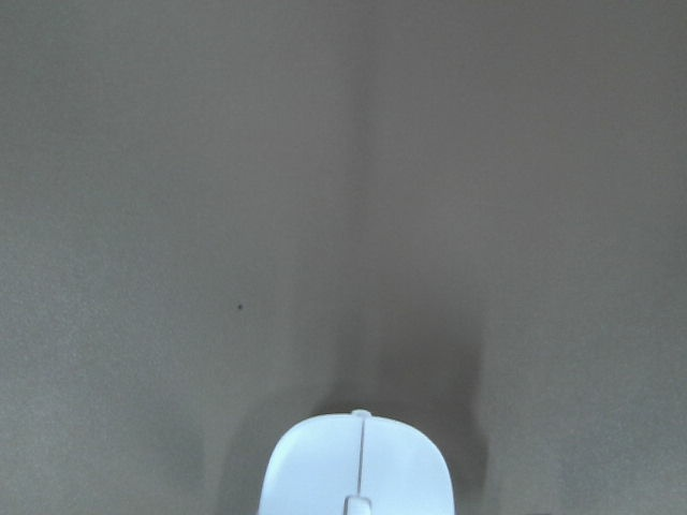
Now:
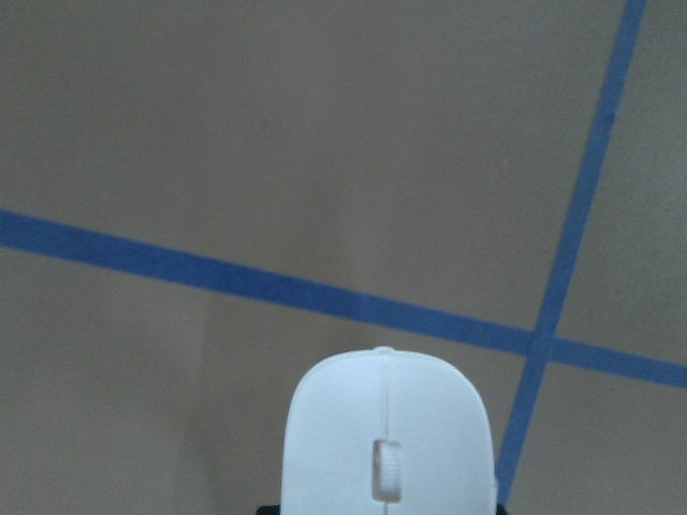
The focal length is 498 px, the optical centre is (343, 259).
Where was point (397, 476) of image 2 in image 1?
out of view
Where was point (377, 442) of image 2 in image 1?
moved
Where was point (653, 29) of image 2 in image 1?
out of view
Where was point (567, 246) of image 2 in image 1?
out of view
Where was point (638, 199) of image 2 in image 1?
out of view
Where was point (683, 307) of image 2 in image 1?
out of view
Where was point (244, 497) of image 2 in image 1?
out of view
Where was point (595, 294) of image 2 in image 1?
out of view
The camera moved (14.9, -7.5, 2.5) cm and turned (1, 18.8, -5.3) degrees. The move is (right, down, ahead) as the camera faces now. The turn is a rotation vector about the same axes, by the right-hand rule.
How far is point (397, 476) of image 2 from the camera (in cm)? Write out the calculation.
Match in image 1: out of view, so can't triangulate
Depth ≈ 12.6 cm
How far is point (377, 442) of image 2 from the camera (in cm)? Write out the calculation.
Match in image 1: it moved, so can't triangulate
Depth ≈ 12.8 cm
